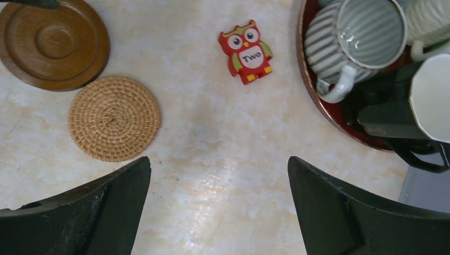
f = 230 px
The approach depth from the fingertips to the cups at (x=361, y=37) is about twenty-one centimetres.
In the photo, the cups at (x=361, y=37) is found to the right of the gripper.
